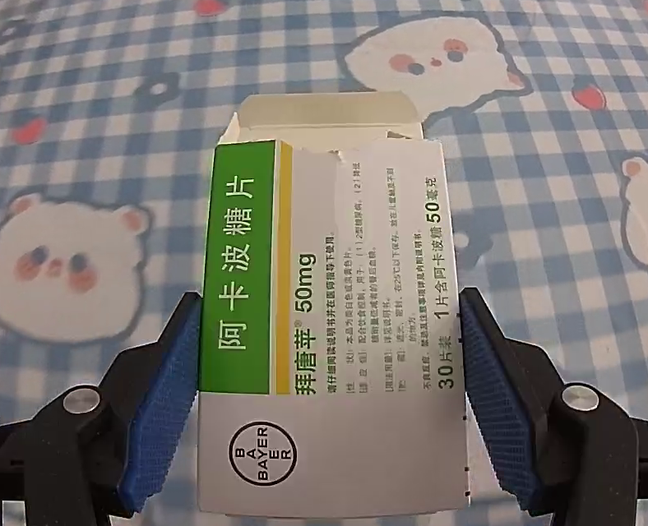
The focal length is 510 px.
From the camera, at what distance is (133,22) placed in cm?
30.2

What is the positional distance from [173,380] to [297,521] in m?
0.126

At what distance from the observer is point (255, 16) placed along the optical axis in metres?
0.300

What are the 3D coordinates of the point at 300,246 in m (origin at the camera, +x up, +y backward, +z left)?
(0.004, -0.119, 0.006)

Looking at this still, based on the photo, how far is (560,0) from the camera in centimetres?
30.5

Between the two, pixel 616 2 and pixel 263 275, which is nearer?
pixel 263 275

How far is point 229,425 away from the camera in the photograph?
109 mm

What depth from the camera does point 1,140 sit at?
0.267 meters

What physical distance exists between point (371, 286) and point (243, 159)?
46 millimetres

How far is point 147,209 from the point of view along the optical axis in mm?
246

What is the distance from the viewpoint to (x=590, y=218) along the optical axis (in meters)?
0.239

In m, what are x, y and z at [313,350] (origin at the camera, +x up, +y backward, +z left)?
(-0.020, -0.113, 0.002)

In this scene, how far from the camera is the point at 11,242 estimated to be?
239 millimetres

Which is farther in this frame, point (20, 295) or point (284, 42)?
point (284, 42)

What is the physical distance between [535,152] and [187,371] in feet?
0.733

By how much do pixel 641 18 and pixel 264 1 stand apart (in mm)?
290

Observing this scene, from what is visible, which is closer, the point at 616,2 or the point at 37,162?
the point at 37,162

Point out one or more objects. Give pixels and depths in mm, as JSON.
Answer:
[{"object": "medicine box", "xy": [330, 325], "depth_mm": 114}, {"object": "table", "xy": [87, 38], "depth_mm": 298}]
